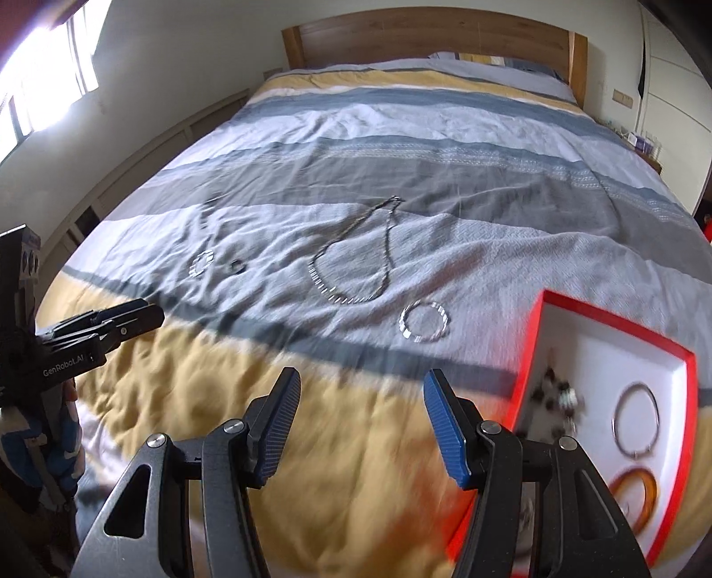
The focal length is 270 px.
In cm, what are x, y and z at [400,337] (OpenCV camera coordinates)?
(3.1, 2.7, 21.9)

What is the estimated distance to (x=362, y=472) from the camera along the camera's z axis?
0.16 metres

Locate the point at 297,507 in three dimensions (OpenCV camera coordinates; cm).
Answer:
(-4.4, 13.6, 14.3)

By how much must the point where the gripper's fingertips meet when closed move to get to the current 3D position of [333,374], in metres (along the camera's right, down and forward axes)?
(-0.023, 0.019, 0.078)

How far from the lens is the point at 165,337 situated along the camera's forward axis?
0.25 metres

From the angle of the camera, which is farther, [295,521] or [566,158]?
[566,158]

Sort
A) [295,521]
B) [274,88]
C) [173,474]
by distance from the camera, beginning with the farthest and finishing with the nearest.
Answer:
1. [274,88]
2. [295,521]
3. [173,474]

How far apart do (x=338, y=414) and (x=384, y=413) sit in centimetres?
3.3

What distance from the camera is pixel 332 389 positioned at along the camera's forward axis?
20.0cm

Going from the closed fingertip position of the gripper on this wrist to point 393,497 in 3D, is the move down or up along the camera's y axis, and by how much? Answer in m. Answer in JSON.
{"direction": "down", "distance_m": 0.086}

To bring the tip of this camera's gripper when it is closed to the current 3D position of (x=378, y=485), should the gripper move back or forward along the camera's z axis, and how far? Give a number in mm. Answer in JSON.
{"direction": "forward", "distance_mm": 20}

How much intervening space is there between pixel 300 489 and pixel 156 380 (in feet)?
0.59

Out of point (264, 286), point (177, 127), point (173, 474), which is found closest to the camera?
point (173, 474)

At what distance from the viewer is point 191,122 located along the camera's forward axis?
120.9 centimetres

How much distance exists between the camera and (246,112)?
3.128 ft

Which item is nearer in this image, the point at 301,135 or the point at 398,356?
the point at 398,356

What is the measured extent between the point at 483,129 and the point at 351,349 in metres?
0.57

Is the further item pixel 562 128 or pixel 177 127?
pixel 177 127

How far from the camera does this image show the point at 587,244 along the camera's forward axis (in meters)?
0.23

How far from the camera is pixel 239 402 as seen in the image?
19.4 centimetres

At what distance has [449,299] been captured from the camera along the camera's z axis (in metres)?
0.23

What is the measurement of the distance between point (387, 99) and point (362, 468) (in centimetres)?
96.4

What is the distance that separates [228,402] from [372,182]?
0.33m

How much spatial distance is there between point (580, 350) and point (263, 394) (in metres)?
0.27

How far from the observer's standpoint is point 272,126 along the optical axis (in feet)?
2.25

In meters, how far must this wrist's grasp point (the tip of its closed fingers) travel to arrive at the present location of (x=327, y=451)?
0.08

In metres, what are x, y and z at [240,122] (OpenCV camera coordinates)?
(-0.487, -0.725, 0.848)
